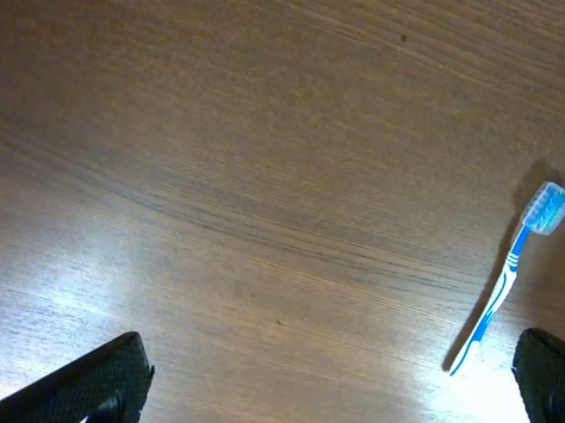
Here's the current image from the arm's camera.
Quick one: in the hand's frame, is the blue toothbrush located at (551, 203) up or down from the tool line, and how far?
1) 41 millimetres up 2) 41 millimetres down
2
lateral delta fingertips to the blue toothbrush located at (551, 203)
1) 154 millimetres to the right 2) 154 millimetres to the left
1
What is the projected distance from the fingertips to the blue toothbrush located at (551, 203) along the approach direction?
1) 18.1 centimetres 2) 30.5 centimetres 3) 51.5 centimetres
1
